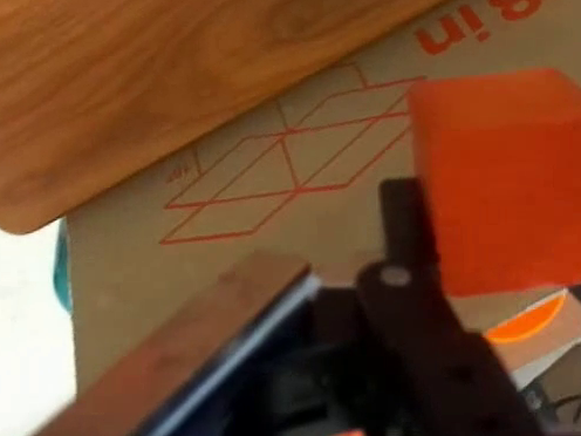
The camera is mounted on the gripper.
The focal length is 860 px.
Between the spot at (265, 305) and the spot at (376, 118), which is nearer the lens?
the spot at (265, 305)
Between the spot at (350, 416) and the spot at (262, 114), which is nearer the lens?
the spot at (350, 416)
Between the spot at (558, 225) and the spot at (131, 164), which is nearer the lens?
the spot at (558, 225)
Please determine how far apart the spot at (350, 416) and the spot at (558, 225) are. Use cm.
4.7 cm
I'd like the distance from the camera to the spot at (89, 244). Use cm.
47.3 cm
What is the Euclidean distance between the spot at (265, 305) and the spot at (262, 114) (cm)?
34.9 cm
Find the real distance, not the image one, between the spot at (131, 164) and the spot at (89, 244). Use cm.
4.8 cm
